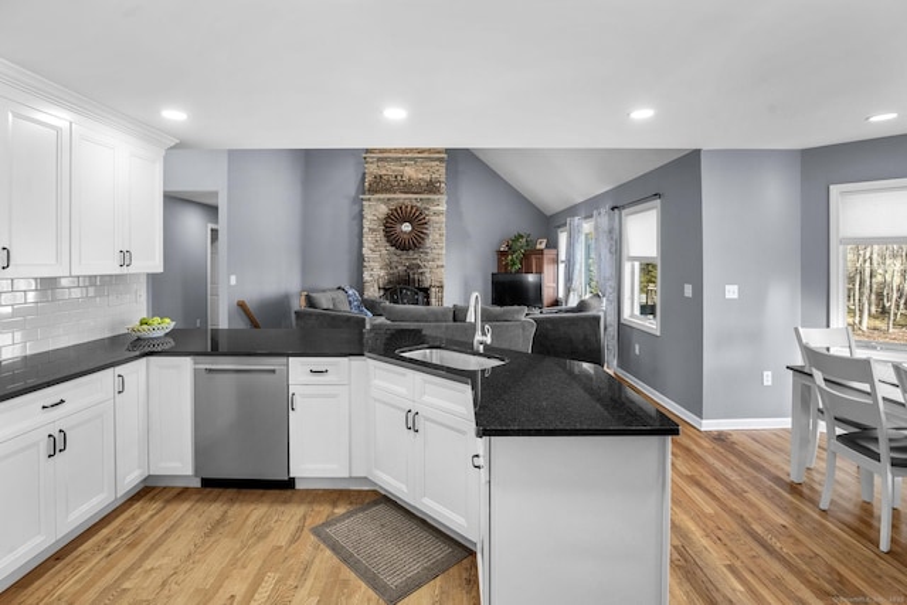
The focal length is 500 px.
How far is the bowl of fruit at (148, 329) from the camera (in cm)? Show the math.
Edges: (127, 328), (174, 327)
Actual size ≈ 30.5 cm
Size in the image = √((174 − 127)² + (328 − 327)²) = 47 px
Distance from the camera = focal length × actual size ÷ size in the image = 500 × 30.5 ÷ 47 = 324.5 cm
